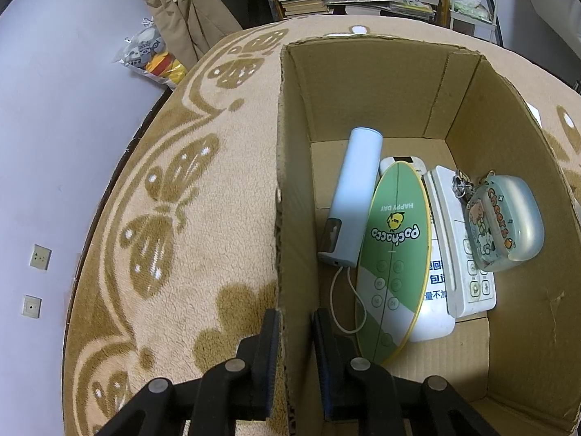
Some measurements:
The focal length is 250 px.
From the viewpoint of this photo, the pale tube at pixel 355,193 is 167 millimetres away.
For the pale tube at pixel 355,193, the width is 26 millimetres.
